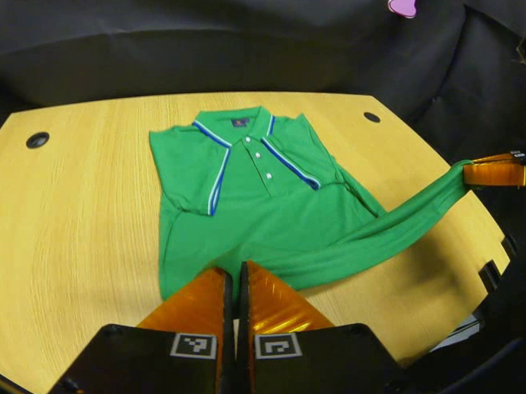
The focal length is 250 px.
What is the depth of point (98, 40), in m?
0.432
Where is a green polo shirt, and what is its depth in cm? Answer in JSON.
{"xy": [266, 204], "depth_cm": 35.7}
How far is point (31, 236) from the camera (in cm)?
25.0
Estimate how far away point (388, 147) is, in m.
0.528
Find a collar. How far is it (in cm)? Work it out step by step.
Position in the image: (209, 120)
Edge pixels: (201, 130), (273, 124)
Size in pixels = sqrt((273 - 201)**2 + (130 - 124)**2) = 72 px
Physical size ~ 14.9 cm
Distance from the camera = focal length * physical size / size in pixels = 250 * 14.9 / 72 = 51.7 cm
